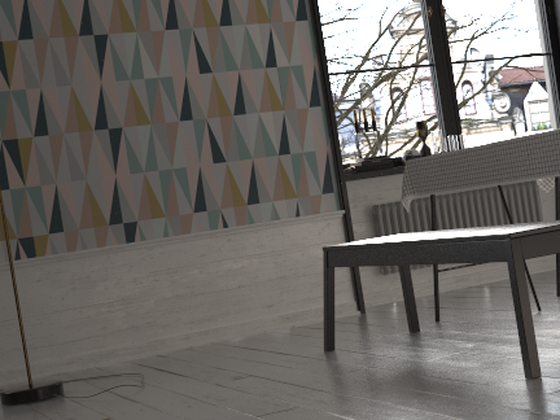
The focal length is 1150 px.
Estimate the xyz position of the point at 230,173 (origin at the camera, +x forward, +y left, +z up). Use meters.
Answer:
(6.28, 0.26, 0.20)

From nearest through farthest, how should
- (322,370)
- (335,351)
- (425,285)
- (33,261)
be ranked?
(322,370)
(335,351)
(33,261)
(425,285)

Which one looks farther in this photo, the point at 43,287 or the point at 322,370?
the point at 43,287

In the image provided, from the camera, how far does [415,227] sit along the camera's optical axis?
6.90 metres

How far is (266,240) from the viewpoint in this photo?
6329mm

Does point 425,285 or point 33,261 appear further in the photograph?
point 425,285

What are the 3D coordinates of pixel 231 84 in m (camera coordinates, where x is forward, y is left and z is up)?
(6.32, 0.26, 0.68)

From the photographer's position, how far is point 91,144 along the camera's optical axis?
19.8 feet

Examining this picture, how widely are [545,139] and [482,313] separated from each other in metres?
1.45

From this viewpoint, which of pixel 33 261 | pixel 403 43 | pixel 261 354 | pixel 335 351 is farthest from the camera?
pixel 403 43

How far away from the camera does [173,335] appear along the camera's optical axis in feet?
20.1

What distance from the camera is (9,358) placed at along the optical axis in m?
5.83

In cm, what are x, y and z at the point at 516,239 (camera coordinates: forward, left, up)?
(358, -75, -9)

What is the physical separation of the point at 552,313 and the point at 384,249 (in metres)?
1.08

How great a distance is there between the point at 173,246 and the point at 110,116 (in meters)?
0.75

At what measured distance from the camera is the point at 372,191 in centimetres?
689

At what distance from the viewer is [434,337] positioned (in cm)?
489

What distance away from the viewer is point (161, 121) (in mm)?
6171

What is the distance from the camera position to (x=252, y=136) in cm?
634

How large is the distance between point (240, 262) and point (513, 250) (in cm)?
287

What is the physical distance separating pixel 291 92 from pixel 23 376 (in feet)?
6.78

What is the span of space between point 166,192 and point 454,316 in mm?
1680

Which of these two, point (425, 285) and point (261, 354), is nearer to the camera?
point (261, 354)
